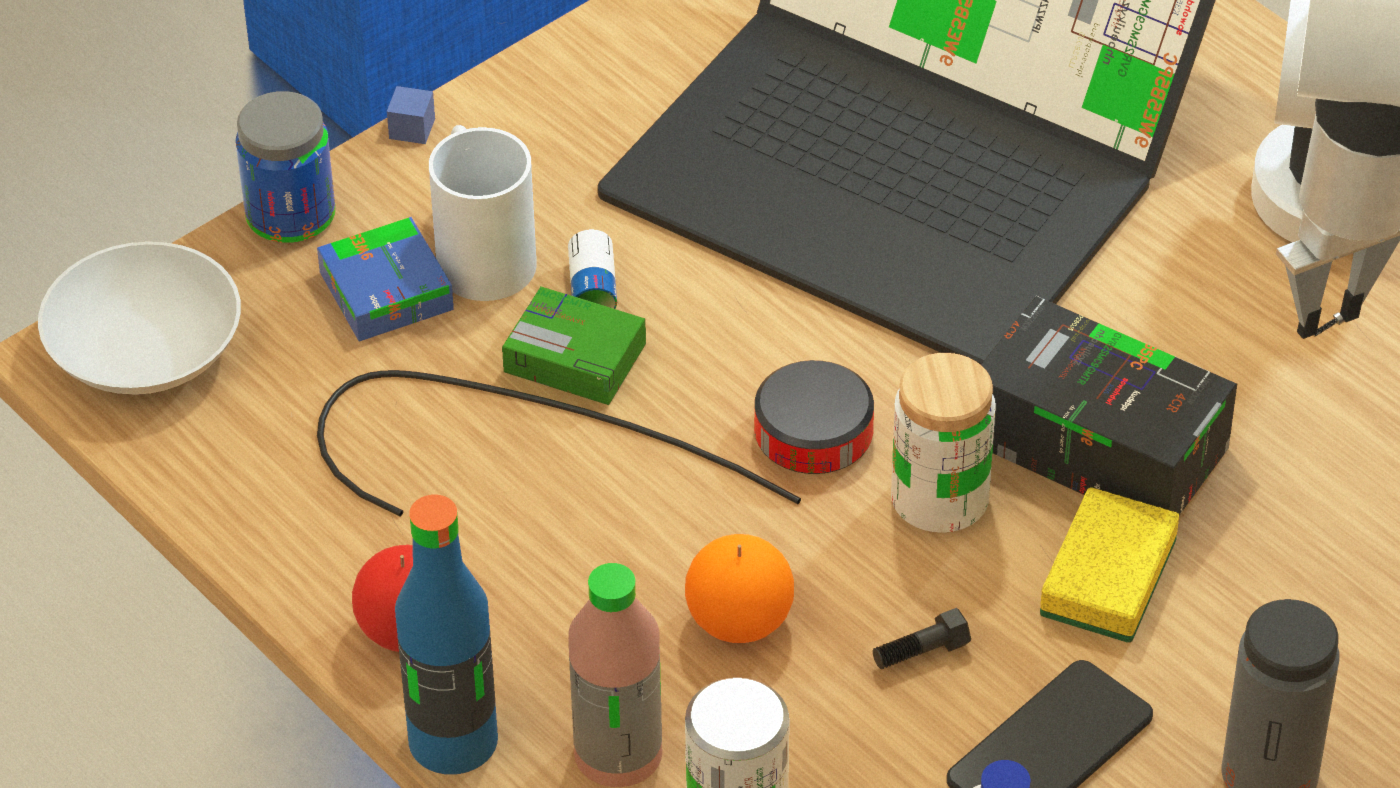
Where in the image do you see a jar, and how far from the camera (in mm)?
(1281, 697), 2518 mm

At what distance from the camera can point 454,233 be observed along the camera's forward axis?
2.889 m

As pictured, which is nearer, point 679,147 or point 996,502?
point 996,502

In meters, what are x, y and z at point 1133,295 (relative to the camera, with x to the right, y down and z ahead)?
(0.320, -0.073, 2.931)

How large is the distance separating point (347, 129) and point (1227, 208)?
134.5 cm

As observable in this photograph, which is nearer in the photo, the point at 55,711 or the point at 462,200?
the point at 462,200

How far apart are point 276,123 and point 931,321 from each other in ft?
1.645

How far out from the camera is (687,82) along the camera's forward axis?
309.1 centimetres

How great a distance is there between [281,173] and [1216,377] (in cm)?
69.7

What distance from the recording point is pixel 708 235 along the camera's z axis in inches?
116.55

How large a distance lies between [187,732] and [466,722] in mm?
1027

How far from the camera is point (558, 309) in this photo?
9.472ft

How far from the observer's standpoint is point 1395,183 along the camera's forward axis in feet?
7.790

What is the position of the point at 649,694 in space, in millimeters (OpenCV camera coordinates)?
(-33, 194, 2574)

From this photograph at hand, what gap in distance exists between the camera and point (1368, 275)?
97.81 inches

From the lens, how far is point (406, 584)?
253.7 cm

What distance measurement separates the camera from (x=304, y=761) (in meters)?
3.554

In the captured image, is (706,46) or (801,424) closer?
(801,424)

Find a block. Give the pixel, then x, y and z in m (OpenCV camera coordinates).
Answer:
(411, 115), at (-0.220, -0.212, 3.027)
